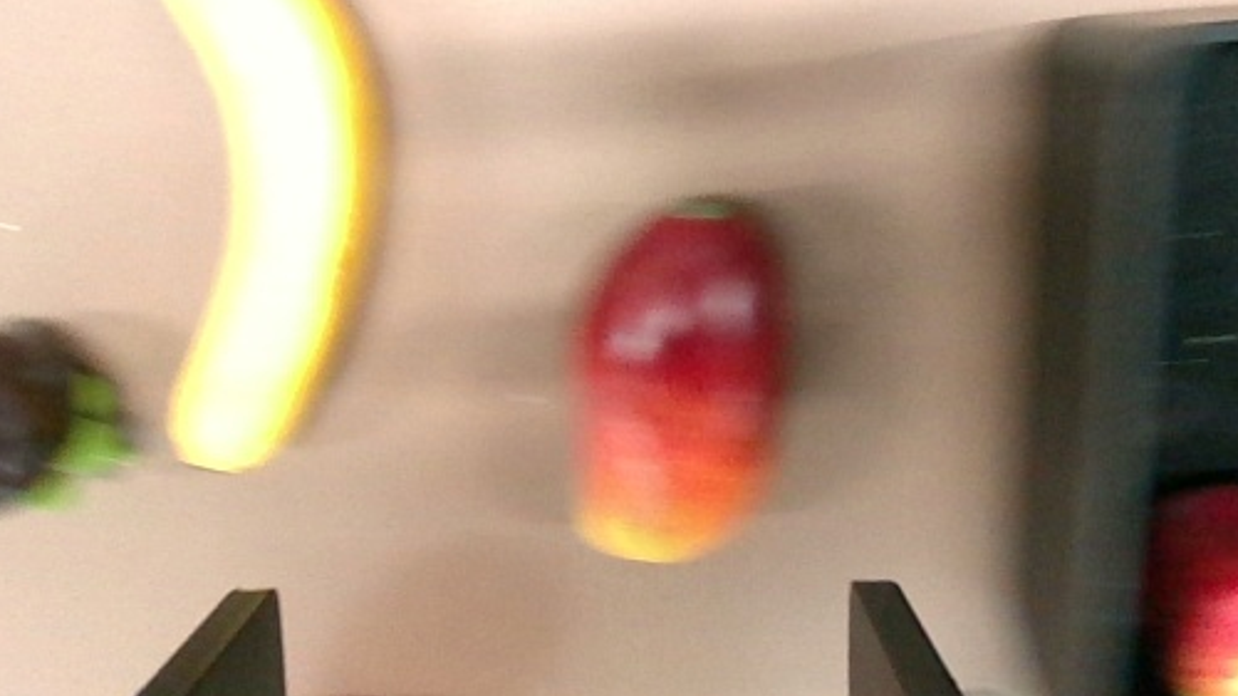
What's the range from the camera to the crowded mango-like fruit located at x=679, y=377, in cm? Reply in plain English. Along the camera's viewing axis, the crowded mango-like fruit located at x=679, y=377 is 27.1 cm out.
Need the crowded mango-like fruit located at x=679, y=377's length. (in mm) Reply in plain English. In real life, the crowded mango-like fruit located at x=679, y=377 is about 112 mm long.
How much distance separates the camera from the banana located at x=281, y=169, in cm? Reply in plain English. Along the camera's viewing axis, the banana located at x=281, y=169 is 28.6 cm out.
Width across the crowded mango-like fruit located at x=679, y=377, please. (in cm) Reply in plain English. Edge to edge, the crowded mango-like fruit located at x=679, y=377 spans 6.4 cm.
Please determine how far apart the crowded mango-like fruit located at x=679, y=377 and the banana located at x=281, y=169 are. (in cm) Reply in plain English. The crowded mango-like fruit located at x=679, y=377 and the banana located at x=281, y=169 are 13.3 cm apart.
